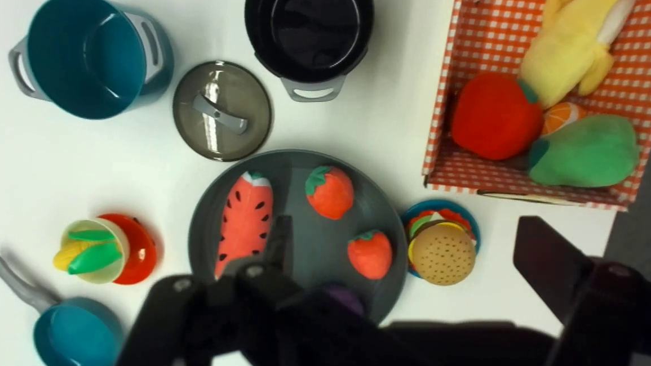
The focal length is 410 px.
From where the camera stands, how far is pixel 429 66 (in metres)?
0.433

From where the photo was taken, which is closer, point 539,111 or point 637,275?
point 637,275

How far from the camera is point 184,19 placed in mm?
437

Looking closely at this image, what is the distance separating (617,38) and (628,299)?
37.7cm

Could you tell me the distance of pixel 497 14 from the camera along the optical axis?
1.338 feet

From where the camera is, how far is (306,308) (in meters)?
0.092

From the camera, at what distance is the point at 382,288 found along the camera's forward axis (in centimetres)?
48.1

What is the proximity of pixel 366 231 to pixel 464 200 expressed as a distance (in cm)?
11.6

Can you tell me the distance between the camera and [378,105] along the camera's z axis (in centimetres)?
44.7

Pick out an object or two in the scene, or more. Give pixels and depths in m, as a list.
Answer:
- pale bowl (105, 275): 0.479 m
- toy hamburger (444, 254): 0.417 m
- small teal pan (78, 339): 0.562 m
- red saucer (144, 249): 0.502 m
- teal pot (93, 57): 0.451 m
- red fruit (492, 116): 0.363 m

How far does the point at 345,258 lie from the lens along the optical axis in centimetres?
48.8

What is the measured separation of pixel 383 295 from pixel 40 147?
1.452 feet

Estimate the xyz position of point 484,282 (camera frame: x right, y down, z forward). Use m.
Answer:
(0.189, 0.119, 0.496)

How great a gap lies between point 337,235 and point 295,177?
3.31 inches

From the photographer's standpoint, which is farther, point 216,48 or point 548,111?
point 216,48

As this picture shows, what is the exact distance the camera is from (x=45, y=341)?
1.808 feet

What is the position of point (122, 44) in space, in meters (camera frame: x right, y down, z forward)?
(-0.222, -0.152, 0.448)

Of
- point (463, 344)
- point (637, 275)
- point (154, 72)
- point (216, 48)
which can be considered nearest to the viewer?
point (463, 344)
